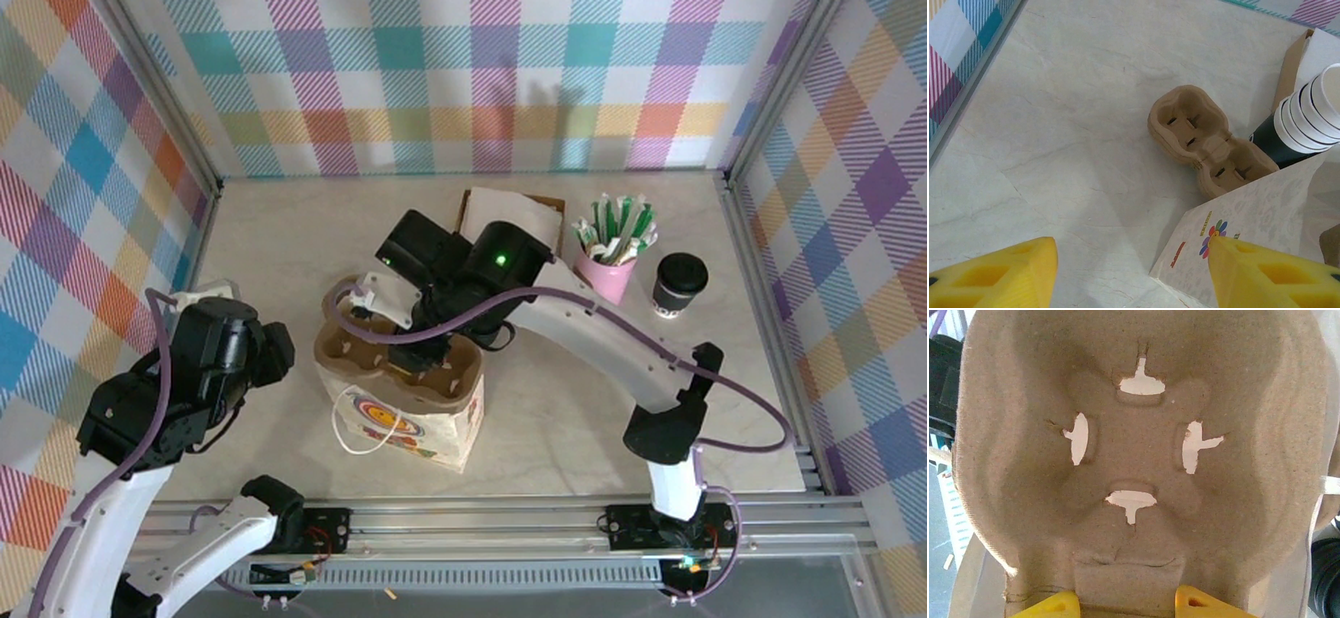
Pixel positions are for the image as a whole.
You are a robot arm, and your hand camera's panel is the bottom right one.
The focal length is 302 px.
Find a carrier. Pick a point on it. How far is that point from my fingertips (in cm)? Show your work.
Where the fingertips would meet: at (1126, 608), depth ≈ 9.3 cm
Carrier: at (1263, 463), depth ≈ 9.6 cm
Ahead = object depth - fingertip depth = 9.6 - 9.3 = 0.3 cm
Right of the fingertips ≈ 4.4 cm
Down from the fingertips ≈ -4.5 cm
Distance = √(ahead² + right² + down²) = √(0.3² + 4.4² + (-4.5)²) = 6.3 cm
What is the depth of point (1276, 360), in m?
0.091
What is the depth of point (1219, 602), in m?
0.079
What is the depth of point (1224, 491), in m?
0.115
